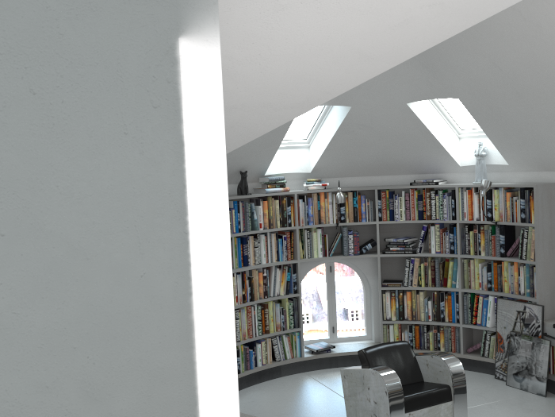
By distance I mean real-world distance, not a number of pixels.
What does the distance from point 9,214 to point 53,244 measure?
175 mm

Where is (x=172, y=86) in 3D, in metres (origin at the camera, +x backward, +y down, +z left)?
(-2.57, -0.45, 0.38)

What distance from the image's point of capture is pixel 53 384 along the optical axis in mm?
2469

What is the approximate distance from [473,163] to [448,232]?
812mm

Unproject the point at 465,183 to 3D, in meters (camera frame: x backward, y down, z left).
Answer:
(-7.89, -0.29, -2.13)

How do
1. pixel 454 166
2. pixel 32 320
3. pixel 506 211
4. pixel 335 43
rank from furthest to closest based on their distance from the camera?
pixel 454 166, pixel 506 211, pixel 335 43, pixel 32 320

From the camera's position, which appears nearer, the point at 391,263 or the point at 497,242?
the point at 497,242

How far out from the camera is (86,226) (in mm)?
2482

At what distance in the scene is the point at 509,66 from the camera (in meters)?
5.56

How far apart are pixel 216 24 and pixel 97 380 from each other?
4.48 feet

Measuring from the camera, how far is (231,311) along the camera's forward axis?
2702 millimetres

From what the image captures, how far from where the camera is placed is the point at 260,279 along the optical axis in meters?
7.70

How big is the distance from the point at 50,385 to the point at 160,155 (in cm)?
89

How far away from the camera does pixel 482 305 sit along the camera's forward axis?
7.59 m

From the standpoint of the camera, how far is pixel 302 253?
797cm

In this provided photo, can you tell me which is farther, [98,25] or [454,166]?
[454,166]

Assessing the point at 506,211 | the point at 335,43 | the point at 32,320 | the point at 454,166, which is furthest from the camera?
the point at 454,166

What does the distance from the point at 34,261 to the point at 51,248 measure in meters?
0.07

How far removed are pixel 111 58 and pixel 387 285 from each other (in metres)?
6.02

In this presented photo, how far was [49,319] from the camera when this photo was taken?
2452 mm

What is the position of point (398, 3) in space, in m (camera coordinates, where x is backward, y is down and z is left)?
(-3.33, -0.98, -0.58)

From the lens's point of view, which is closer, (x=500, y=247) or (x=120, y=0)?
(x=120, y=0)

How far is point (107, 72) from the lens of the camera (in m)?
2.48
